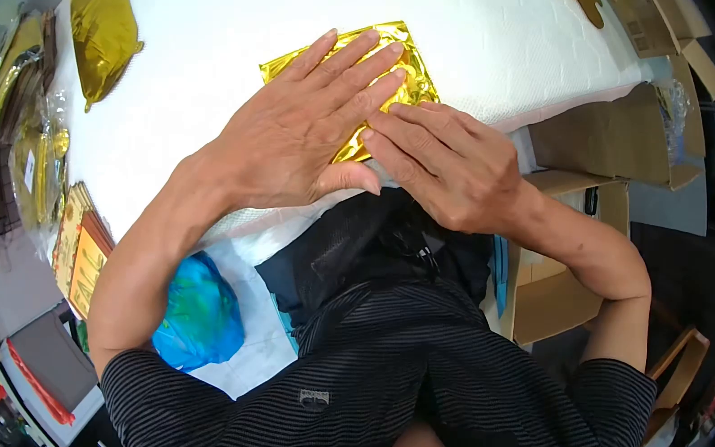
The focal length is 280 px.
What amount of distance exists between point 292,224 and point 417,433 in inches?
13.86

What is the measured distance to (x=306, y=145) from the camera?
194 millimetres

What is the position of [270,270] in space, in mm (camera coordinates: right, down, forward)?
(-149, 81, 455)

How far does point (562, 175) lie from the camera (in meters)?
0.774

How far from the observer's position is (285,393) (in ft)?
0.700

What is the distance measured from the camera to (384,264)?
409 mm

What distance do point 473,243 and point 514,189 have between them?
278mm

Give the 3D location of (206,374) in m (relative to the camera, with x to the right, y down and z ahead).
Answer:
(-0.702, 0.707, 1.018)

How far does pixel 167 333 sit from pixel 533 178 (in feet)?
4.701

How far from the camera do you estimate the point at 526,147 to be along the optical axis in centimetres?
81.3

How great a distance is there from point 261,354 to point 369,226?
0.892 m

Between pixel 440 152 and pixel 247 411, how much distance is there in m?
0.258

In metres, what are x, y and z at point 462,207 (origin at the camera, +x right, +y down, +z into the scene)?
(0.072, -0.011, 0.179)

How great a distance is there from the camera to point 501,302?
0.588 m

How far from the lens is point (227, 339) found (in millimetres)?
867

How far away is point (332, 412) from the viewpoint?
0.199m

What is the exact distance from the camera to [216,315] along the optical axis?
82.9cm

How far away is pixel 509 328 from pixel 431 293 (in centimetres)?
42.1
